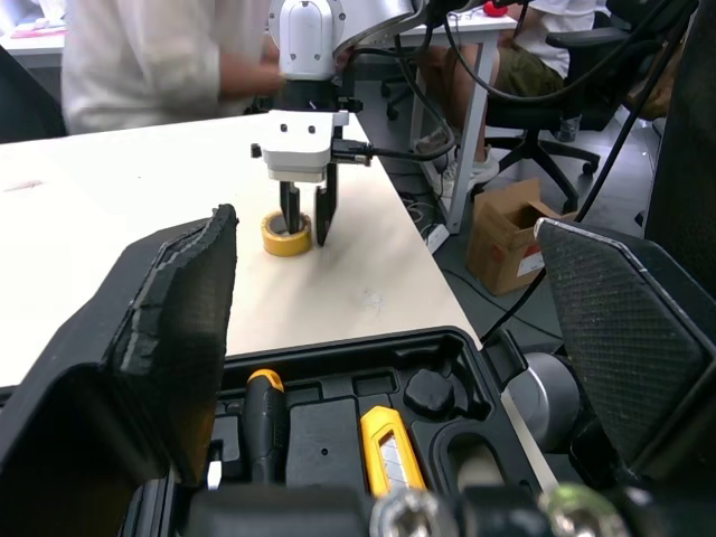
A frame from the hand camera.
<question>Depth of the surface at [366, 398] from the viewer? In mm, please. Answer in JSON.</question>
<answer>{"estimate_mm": 277}</answer>
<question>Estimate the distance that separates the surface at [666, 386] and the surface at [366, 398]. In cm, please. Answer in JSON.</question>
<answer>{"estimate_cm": 22.8}</answer>
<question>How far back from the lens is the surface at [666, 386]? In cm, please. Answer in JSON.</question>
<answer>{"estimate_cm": 6.2}</answer>
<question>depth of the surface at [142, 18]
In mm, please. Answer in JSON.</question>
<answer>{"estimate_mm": 724}</answer>
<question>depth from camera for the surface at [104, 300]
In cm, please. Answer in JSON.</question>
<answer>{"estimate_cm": 6.1}</answer>
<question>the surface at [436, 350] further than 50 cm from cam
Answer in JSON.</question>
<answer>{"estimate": false}</answer>
